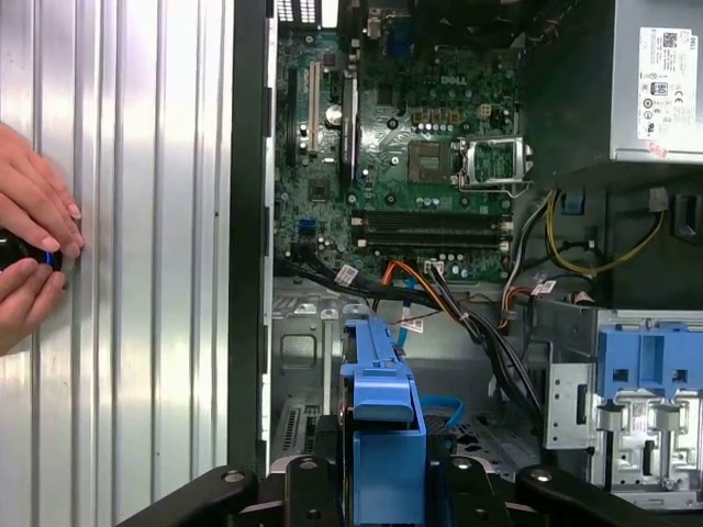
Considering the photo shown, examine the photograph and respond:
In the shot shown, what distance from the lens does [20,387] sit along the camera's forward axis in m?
0.438

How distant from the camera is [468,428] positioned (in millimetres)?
443

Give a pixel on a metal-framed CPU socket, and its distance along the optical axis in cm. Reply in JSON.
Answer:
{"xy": [489, 164], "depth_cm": 43.9}

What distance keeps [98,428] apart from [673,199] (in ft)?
1.820

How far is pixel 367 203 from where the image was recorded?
0.434m

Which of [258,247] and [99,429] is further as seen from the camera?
[99,429]

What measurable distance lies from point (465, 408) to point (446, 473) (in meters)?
0.379

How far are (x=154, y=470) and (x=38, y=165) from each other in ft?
1.065

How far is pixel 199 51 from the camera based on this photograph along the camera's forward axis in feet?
1.443

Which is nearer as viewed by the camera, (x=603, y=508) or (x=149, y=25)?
(x=603, y=508)

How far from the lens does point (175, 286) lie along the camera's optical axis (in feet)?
1.456

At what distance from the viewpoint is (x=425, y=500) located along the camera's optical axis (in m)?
0.124

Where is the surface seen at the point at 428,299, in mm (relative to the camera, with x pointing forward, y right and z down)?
(390, 71, 27)

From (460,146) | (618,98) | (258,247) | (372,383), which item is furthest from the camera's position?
(460,146)

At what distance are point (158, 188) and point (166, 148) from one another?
4.1 centimetres

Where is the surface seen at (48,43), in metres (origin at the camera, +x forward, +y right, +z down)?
(0.431, -0.300, -0.226)

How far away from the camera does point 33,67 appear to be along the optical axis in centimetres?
43.1

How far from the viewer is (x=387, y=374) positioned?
0.142 m
